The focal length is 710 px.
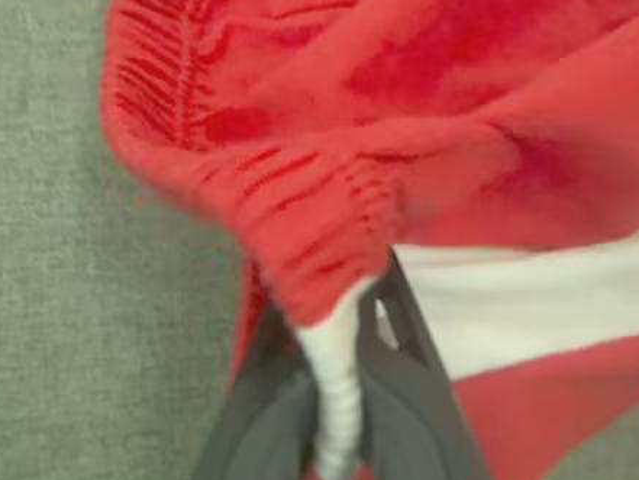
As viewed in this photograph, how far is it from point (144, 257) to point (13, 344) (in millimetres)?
28

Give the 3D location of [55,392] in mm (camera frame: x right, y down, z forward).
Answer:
(-45, 26, 121)

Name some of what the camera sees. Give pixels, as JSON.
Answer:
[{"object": "white hem", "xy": [335, 383]}]

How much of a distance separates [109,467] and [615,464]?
10.1 centimetres

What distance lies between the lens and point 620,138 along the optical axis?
0.14 m

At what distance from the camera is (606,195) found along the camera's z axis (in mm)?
142

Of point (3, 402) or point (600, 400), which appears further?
point (600, 400)

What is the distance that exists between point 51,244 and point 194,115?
0.04 m

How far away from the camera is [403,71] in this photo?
0.15 metres

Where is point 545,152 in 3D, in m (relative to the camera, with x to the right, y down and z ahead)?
(0.044, -0.017, 0.136)

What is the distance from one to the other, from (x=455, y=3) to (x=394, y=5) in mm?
15

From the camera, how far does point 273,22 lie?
16.0 cm

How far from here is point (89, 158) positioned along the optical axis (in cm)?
14.1

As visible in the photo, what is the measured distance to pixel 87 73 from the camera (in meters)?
0.15

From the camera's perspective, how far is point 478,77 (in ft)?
0.52

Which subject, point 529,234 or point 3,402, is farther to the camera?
point 529,234

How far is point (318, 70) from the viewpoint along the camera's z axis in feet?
0.48
